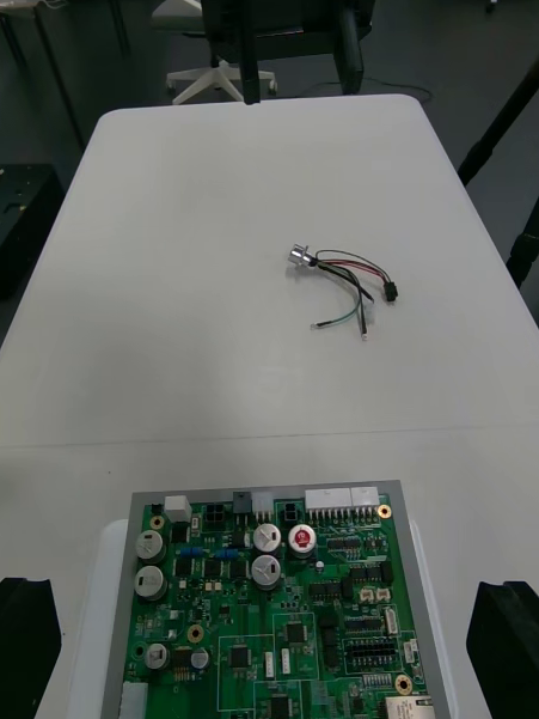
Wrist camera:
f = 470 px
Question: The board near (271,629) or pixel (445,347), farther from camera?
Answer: pixel (445,347)

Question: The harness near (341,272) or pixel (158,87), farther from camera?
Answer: pixel (158,87)

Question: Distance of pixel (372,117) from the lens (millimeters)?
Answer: 1032 mm

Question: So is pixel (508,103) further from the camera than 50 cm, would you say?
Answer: yes

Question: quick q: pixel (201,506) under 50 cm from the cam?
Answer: yes

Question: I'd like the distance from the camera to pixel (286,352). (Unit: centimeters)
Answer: 60.9 cm

